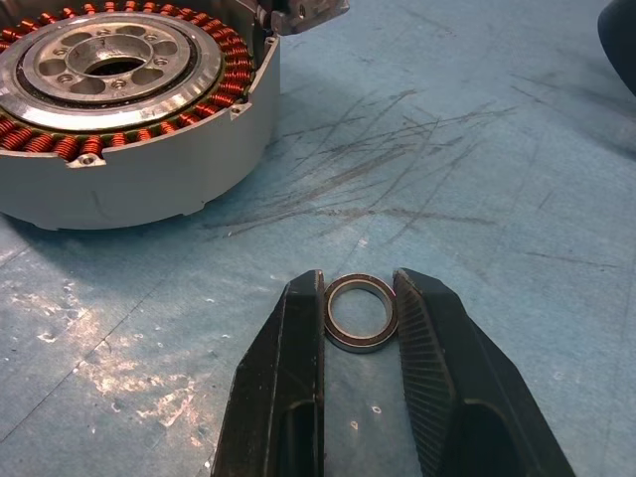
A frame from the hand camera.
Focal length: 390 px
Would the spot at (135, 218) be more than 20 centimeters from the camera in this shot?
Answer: no
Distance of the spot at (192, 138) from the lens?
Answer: That's 8.9 centimeters.
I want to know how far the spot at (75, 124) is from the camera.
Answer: I'd say 9.5 centimeters.
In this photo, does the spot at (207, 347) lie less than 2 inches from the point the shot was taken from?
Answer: no
